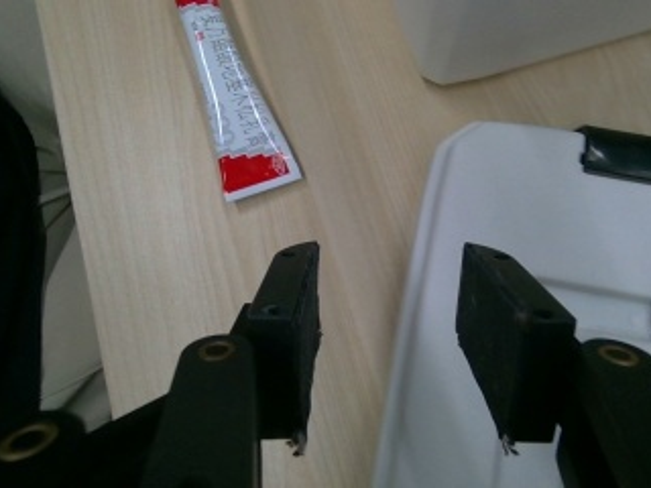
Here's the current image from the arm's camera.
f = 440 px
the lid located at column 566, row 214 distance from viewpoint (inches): 6.5
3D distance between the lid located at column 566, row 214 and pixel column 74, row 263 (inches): 11.2
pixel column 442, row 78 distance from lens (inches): 7.6
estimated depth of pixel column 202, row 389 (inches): 2.4
